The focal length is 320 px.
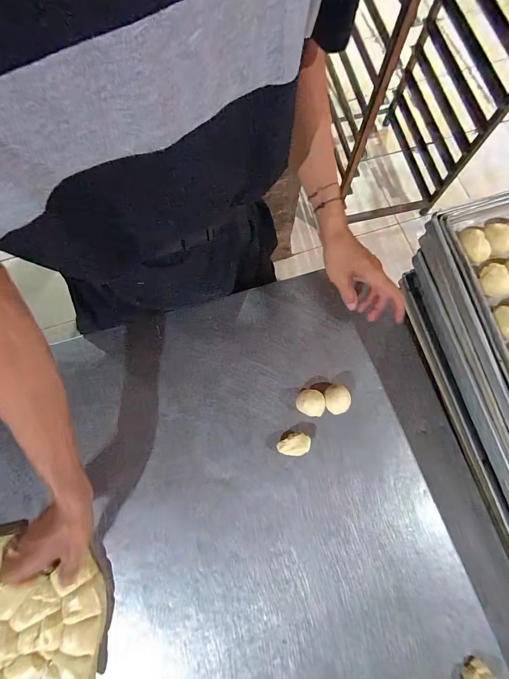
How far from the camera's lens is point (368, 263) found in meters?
0.44

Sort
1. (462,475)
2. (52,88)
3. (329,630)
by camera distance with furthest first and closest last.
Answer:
(462,475) > (329,630) > (52,88)

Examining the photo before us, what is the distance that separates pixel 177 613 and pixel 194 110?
24.03 inches

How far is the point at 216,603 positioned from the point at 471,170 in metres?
2.40

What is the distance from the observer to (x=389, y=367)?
1.771 ft

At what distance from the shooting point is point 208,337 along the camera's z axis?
559 mm

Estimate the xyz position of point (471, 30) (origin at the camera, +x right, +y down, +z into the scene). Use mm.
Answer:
(776, -1104, 1142)

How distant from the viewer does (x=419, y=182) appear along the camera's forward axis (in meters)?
1.57

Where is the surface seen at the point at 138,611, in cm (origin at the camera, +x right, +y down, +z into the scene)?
(-16.7, 39.0, 45.8)

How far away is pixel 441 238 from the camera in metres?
0.45

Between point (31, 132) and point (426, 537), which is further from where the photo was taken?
point (426, 537)

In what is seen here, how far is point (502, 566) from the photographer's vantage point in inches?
18.59

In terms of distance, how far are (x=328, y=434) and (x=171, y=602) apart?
0.33 meters

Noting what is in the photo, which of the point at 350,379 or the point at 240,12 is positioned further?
the point at 350,379

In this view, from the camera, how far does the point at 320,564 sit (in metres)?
0.47

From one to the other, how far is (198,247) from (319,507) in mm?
421

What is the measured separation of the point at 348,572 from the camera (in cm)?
46.6

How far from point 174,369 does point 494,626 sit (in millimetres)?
600

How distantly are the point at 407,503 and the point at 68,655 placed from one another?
0.51 meters

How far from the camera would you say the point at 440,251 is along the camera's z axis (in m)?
0.46

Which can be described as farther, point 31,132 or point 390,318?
point 390,318

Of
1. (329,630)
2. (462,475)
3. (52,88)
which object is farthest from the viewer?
(462,475)

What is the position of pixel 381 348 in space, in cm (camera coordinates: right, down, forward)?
(21.7, 1.6, 54.6)
